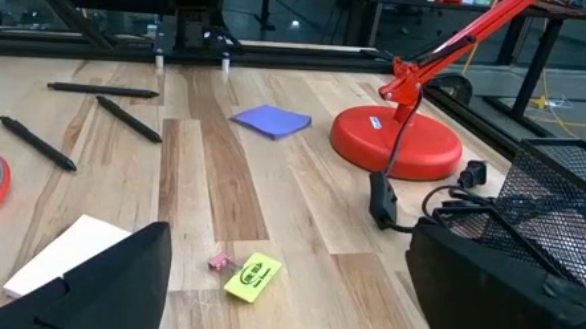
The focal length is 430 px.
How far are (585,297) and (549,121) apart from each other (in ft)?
12.213

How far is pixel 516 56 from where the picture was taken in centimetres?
456.0

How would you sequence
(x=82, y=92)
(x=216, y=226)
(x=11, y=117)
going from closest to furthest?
(x=216, y=226)
(x=11, y=117)
(x=82, y=92)

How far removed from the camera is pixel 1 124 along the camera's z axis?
0.439m

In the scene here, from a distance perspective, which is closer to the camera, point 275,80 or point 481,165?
point 481,165

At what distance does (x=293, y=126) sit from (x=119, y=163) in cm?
21.6

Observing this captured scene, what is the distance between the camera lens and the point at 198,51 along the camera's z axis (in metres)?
0.705

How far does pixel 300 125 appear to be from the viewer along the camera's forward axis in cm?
54.0

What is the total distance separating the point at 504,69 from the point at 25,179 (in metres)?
4.811

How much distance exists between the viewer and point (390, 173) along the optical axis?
45.7 centimetres

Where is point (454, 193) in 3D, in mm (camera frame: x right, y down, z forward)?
(156, 28, 434)

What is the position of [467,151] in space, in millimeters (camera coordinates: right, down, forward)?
(213, -16, 549)

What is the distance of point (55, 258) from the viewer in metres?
0.276

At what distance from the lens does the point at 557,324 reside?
0.064 meters

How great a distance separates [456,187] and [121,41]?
22.15 inches

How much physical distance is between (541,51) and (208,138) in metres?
3.218

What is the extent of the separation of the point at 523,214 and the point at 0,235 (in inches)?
15.99

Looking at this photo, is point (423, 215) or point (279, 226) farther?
point (423, 215)

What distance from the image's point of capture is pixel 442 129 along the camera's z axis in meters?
0.530

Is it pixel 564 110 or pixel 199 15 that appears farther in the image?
pixel 564 110

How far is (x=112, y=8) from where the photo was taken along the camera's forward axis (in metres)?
0.925

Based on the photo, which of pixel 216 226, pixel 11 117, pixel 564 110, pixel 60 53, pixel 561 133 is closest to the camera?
pixel 216 226

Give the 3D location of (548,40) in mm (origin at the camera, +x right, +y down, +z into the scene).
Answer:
(1688, -825, 3004)
